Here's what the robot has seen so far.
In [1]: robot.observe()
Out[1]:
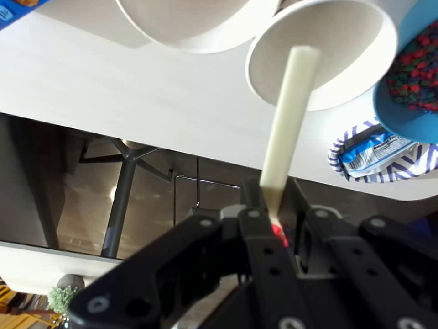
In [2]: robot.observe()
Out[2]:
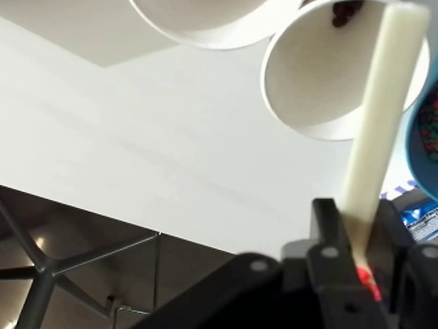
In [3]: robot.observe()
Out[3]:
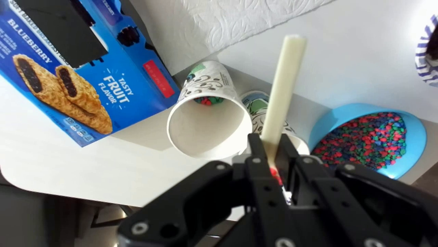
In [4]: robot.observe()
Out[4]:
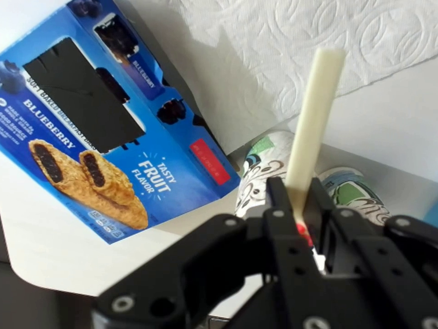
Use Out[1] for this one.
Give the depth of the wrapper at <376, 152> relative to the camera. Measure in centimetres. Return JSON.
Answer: {"value_cm": 41.9}
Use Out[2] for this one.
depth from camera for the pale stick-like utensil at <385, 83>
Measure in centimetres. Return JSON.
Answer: {"value_cm": 13.1}
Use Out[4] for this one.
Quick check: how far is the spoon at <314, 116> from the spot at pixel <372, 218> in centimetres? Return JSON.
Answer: {"value_cm": 17.1}
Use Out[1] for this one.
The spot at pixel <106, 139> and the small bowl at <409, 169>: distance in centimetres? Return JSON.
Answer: {"value_cm": 152.2}
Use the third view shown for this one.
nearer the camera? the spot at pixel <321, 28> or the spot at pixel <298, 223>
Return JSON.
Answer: {"value": "spot at pixel <298, 223>"}
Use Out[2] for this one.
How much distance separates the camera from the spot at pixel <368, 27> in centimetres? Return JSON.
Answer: {"value_cm": 33.0}
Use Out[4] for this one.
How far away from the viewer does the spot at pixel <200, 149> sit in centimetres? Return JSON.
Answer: {"value_cm": 29.2}
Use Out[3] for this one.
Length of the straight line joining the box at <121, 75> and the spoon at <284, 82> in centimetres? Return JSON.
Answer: {"value_cm": 22.1}
